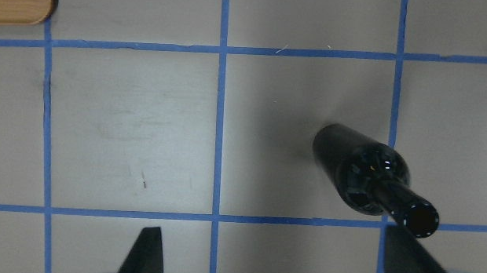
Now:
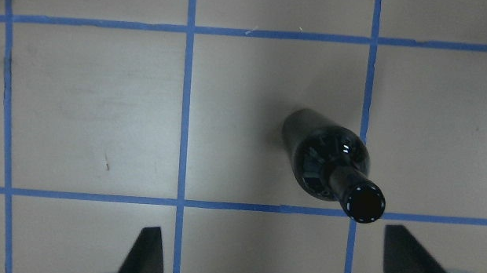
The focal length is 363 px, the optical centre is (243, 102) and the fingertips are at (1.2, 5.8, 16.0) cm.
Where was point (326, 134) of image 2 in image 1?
[366, 151]
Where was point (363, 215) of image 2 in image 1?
[420, 230]
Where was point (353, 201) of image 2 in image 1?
[409, 218]
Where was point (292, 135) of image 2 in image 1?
[327, 151]
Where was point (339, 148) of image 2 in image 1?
[381, 164]
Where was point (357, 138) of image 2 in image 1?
[395, 153]
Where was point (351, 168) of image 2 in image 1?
[397, 184]
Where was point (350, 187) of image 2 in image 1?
[405, 205]
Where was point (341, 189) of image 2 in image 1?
[393, 206]
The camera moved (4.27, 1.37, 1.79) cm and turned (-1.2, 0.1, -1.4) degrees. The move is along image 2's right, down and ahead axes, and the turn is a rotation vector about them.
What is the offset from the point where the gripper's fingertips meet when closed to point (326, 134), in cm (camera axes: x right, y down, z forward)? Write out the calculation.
In image 1: (366, 151)
Lens distortion: small
Without the rotation = (366, 151) rotated by (1.2, -0.1, 1.4) degrees = (364, 146)
Shift in x = 364 - 326 = 38 px
Pixels from centre = 364 - 243 = 121 px
Depth = (focal length * move right - pixels from centre * move ahead) / shift = (363 * 4.27 - 121 * 1.79) / 38 = (1550.01 - 216.59) / 38 = 1333.42 / 38 = 35.1 cm
Right of the camera = (x - centre x) * depth / focal length = (326 - 243) * 35.1 / 363 = 8.0 cm
Down from the camera = (y - centre y) * depth / focal length = (134 - 102) * 35.1 / 363 = 3.1 cm
Offset = (right, down, depth) - fingertips = (8.0, 3.1, 35.1) - (1.2, 5.8, 16.0) = (6.8, -2.7, 19.1) cm
If I closed now, would that point be between the fingertips? no
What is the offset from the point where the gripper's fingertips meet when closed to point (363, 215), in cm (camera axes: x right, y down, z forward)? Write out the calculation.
In image 1: (420, 230)
Lens distortion: small
Without the rotation = (420, 230) rotated by (1.2, -0.1, 1.4) degrees = (415, 226)
Shift in x = 415 - 363 = 52 px
Pixels from centre = 415 - 243 = 172 px
Depth = (focal length * move right - pixels from centre * move ahead) / shift = (363 * 4.27 - 172 * 1.79) / 52 = (1550.01 - 307.88) / 52 = 1242.13 / 52 = 23.9 cm
Right of the camera = (x - centre x) * depth / focal length = (363 - 243) * 23.9 / 363 = 7.9 cm
Down from the camera = (y - centre y) * depth / focal length = (215 - 102) * 23.9 / 363 = 7.4 cm
Offset = (right, down, depth) - fingertips = (7.9, 7.4, 23.9) - (1.2, 5.8, 16.0) = (6.7, 1.6, 7.9) cm
If I closed now, would that point be between the fingertips? no
